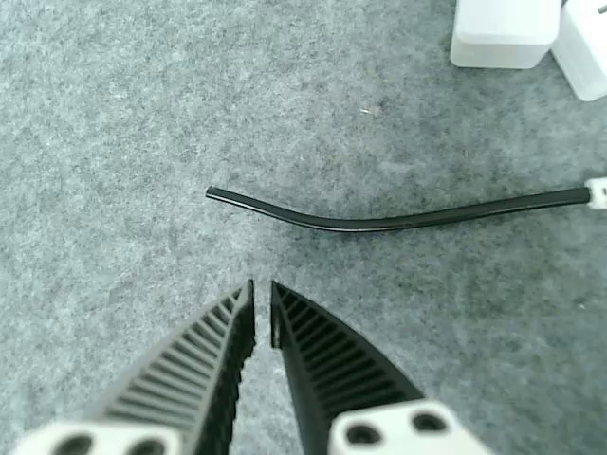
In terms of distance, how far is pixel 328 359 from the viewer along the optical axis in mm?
93

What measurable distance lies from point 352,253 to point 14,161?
157 mm

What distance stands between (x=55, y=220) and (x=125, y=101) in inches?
2.33

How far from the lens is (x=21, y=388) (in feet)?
0.59

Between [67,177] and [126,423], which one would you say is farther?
[67,177]

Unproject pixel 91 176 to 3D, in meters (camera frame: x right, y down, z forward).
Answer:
(-0.090, -0.022, 0.184)

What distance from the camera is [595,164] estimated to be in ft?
0.47

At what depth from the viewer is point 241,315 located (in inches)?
4.29

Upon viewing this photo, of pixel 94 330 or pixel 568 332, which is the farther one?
pixel 94 330

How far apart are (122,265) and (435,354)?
0.411ft

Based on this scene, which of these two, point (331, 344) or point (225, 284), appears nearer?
point (331, 344)

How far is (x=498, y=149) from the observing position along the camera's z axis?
150mm

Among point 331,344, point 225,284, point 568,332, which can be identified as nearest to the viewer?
point 331,344

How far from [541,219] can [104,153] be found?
171mm

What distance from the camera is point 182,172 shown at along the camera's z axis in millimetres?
175

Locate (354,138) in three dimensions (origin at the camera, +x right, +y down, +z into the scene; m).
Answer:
(0.020, -0.033, 0.161)

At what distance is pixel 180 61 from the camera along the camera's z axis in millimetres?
181

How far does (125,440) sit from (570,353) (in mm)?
133

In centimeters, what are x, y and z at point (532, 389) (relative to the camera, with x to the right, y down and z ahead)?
(7.4, 5.2, 13.8)

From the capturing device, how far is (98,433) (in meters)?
0.07

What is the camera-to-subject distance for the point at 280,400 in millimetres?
155

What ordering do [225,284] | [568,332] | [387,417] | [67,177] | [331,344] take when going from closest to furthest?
1. [387,417]
2. [331,344]
3. [568,332]
4. [225,284]
5. [67,177]

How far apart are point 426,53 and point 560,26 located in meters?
0.04
